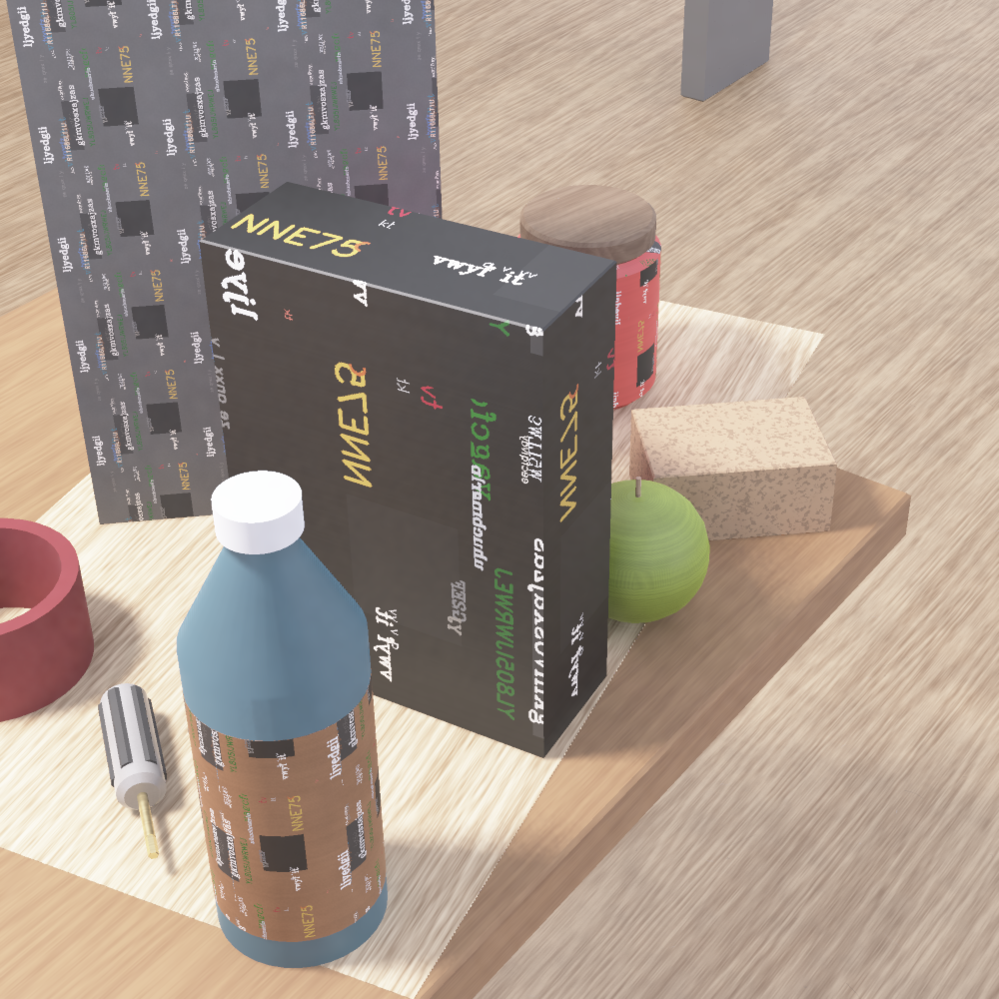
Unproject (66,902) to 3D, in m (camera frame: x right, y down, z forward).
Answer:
(-0.173, 0.161, 0.719)

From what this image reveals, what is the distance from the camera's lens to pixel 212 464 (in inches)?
35.99

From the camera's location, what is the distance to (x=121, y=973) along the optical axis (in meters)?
0.689

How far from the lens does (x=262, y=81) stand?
0.801m

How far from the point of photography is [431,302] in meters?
0.677

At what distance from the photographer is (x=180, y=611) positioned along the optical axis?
2.849 ft

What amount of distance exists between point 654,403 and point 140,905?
434mm

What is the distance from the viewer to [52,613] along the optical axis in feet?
2.611

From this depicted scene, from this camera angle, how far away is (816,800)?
5.653 ft

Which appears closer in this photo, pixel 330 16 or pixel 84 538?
pixel 330 16

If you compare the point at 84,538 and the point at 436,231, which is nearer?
the point at 436,231

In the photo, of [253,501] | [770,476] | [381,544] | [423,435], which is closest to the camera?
[253,501]

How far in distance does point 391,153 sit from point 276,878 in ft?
1.129

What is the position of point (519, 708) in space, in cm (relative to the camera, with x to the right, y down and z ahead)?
(0.9, 9.0, 77.1)

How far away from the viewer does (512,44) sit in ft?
10.891

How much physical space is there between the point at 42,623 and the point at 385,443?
0.607ft

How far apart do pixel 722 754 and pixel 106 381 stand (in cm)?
103.5
